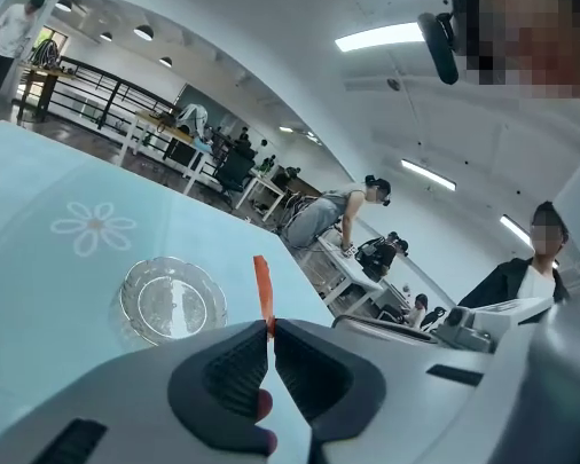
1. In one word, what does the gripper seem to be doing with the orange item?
Holding
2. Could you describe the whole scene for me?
A gripper with dark jaws holds a thin orange item above a pale blue surface decorated with a white flower outline, next to a clear glass dish with a wavy rim. Behind it is a bright, white-walled room where several people stand or work at white tables. The view is tilted, and long lights shine from the ceiling.
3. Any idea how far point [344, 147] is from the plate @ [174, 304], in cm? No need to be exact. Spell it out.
four hundred thirty-seven centimetres
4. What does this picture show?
It shows a gripper holding a slim orange object near a clear glass dish on a light blue tabletop, in a busy room with people working at tables.
